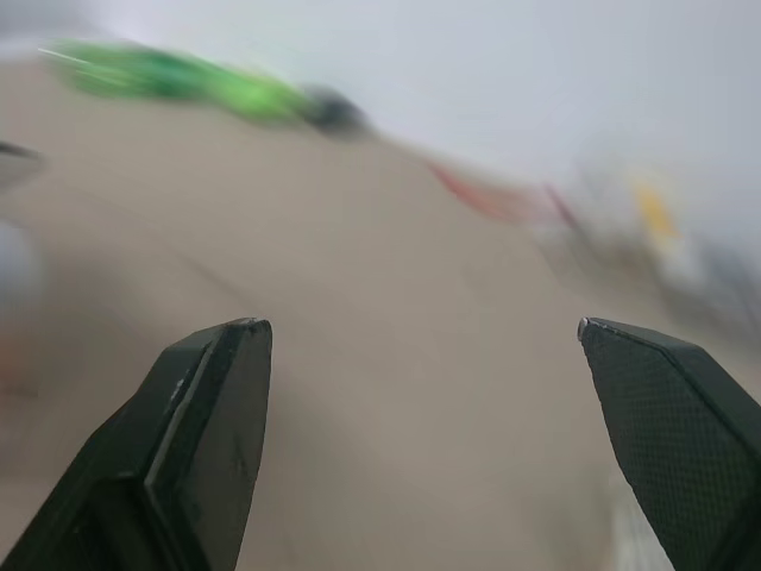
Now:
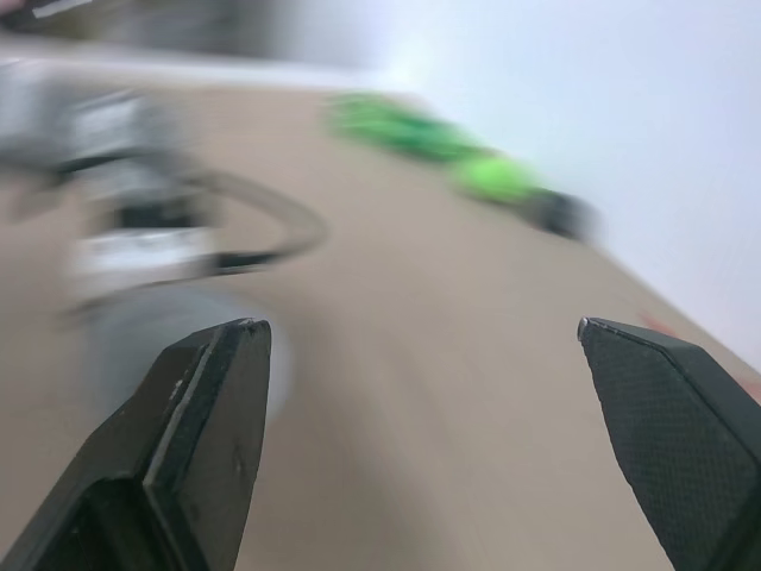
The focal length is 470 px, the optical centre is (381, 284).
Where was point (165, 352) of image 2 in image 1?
on the gripper
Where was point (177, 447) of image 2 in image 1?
on the gripper
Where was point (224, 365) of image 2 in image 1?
on the gripper
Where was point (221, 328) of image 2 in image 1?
on the gripper
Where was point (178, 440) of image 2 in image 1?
on the gripper
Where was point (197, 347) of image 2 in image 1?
on the gripper
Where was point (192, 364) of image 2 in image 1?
on the gripper
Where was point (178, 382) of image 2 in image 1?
on the gripper
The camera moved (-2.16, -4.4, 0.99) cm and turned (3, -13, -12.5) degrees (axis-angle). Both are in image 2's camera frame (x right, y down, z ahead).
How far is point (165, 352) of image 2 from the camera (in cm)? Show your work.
Same point in image 1: it moves with the camera, so can't triangulate
Estimated depth ≈ 7.6 cm
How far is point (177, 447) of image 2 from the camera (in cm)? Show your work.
Same point in image 1: it moves with the camera, so can't triangulate
Estimated depth ≈ 5.8 cm
